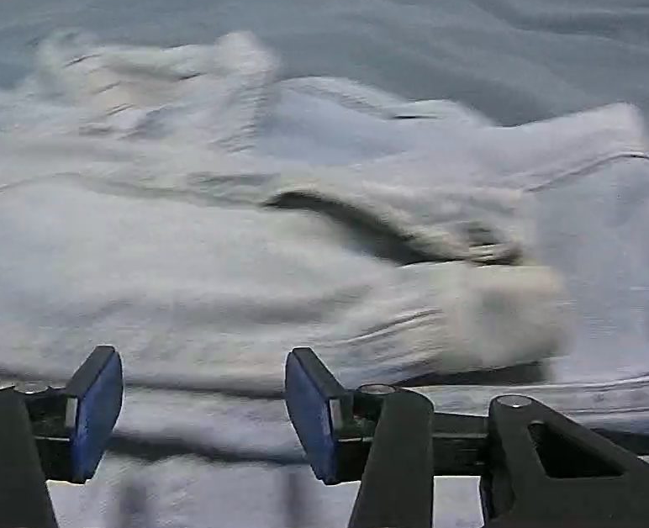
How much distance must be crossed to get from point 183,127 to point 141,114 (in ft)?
0.125

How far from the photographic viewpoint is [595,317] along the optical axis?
0.826ft

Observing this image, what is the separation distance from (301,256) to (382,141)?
171 millimetres

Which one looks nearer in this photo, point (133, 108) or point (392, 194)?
point (392, 194)

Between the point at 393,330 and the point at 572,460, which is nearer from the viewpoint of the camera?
the point at 572,460

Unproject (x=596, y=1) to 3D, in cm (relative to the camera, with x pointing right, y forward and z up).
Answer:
(31.2, 60.3, 27.4)

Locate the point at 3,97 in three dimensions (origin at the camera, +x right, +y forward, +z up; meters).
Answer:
(-0.256, 0.447, 0.134)

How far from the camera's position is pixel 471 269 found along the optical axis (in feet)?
0.813

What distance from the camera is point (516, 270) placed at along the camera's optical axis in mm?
247

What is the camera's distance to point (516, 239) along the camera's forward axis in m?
0.269

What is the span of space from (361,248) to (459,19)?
42.6 centimetres

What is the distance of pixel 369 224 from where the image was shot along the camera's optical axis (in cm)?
27.2

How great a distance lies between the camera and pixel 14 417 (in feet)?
0.268

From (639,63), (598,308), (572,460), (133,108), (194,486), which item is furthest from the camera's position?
(639,63)

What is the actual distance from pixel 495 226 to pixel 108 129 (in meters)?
0.246

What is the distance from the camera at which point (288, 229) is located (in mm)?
272

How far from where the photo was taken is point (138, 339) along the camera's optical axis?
224 millimetres

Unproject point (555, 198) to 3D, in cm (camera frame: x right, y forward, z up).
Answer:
(11.6, 29.7, 3.0)

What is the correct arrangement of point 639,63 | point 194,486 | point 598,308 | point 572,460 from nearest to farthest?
point 572,460 < point 194,486 < point 598,308 < point 639,63

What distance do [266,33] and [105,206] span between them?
0.347 meters

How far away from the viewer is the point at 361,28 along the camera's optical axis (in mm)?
567

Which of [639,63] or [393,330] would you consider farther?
[639,63]

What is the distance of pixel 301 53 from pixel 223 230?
29.9 centimetres
